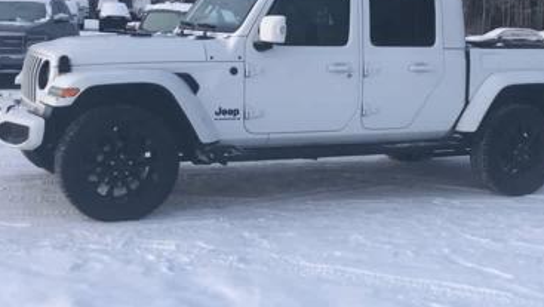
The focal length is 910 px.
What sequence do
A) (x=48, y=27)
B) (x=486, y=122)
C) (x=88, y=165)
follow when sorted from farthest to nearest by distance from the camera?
(x=48, y=27)
(x=486, y=122)
(x=88, y=165)

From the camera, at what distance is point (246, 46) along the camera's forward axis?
7.25 metres

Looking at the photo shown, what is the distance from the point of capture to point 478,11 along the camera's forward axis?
4187cm

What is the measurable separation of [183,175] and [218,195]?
941mm

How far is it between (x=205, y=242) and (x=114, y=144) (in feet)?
3.49

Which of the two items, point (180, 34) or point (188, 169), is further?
point (188, 169)

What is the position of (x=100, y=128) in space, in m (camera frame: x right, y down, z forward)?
(-1.27, -0.19, 6.81)

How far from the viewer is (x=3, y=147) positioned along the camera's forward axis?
33.7 feet

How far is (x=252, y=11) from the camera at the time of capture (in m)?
7.39

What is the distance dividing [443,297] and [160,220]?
255 centimetres

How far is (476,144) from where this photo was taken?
8337mm

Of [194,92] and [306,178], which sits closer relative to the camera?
[194,92]

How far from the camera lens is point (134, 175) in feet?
23.0

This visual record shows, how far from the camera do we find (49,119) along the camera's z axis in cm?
691

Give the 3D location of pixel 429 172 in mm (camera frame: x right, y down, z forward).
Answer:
(1669, 205, 9659)

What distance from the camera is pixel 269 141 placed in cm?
746

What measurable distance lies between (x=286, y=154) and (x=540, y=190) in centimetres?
283

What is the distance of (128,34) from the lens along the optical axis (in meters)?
7.93

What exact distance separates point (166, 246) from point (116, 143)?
3.29ft

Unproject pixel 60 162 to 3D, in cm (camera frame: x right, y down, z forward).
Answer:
(-156, 6, 678)

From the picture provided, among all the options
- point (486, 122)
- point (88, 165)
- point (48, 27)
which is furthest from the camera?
point (48, 27)

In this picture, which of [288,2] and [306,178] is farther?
[306,178]

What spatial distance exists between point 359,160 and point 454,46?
7.99 feet
